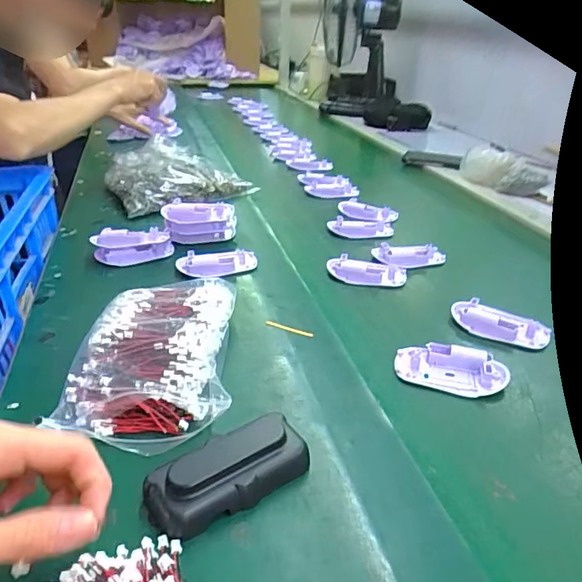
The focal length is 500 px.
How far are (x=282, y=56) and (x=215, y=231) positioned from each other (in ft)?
5.510

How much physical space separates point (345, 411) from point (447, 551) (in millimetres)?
125

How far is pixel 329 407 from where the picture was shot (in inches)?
15.84

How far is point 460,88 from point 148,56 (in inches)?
48.89

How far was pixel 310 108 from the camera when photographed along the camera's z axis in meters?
1.526

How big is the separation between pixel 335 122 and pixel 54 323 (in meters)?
1.072

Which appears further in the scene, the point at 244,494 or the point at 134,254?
the point at 134,254

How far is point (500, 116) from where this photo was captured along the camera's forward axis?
1.255 meters

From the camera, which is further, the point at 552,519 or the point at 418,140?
the point at 418,140

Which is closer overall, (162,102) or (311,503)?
(311,503)

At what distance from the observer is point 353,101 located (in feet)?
4.625

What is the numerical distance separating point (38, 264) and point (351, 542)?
1.860 ft

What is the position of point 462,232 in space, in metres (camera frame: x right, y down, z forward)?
(0.278, -0.095, 0.811)

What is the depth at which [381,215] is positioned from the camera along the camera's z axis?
76.5 cm

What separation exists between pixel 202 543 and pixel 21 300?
434mm

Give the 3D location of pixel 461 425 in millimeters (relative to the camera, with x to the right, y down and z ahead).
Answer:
(136, 107, 397)

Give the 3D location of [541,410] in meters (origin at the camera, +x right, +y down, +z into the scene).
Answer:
(0.206, 0.098, 0.410)

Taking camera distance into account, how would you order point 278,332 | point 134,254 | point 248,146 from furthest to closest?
point 248,146, point 134,254, point 278,332

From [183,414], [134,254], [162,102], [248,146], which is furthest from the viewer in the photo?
[248,146]

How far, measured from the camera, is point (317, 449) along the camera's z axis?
0.365m

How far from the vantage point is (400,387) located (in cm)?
43.6

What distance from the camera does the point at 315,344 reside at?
0.474m

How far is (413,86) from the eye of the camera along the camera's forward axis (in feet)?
4.504
